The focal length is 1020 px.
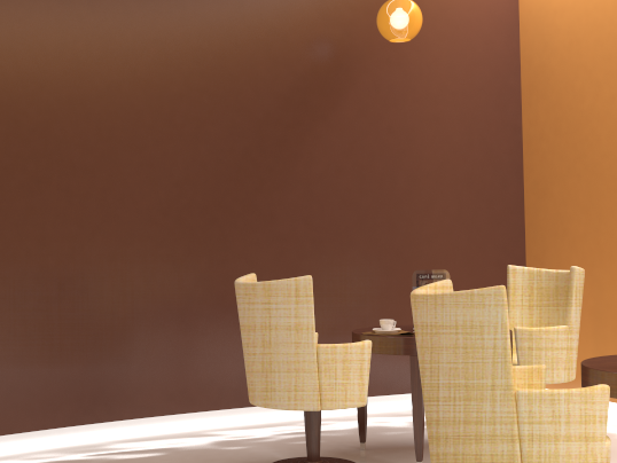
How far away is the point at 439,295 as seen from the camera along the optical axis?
3492 mm

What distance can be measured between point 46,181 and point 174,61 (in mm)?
1195

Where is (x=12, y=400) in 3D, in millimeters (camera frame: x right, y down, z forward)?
(-1724, 985, 5827)

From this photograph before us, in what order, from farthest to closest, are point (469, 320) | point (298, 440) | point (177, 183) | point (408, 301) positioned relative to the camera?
point (408, 301)
point (177, 183)
point (298, 440)
point (469, 320)

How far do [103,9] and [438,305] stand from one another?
3.64 m

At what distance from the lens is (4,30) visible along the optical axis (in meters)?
5.85

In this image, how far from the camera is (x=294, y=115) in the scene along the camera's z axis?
22.9 feet

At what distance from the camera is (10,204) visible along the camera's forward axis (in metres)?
5.85

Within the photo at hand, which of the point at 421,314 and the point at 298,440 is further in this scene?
the point at 298,440

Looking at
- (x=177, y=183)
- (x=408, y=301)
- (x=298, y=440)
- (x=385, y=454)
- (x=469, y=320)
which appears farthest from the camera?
(x=408, y=301)

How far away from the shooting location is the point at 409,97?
290 inches

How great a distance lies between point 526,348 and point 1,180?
10.4ft

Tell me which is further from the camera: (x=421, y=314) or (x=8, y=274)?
(x=8, y=274)

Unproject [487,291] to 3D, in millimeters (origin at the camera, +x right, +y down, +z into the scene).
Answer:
(582, 196, 3362)

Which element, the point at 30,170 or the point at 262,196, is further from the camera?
the point at 262,196

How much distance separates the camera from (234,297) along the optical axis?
264 inches

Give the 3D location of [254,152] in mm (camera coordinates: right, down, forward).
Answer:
(-367, -528, 6818)

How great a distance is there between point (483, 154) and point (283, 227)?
1.70 metres

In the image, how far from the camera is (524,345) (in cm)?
587

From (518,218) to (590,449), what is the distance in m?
4.41

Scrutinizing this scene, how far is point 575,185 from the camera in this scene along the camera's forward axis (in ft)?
23.5

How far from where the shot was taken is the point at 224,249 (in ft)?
22.0

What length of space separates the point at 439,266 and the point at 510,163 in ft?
3.21
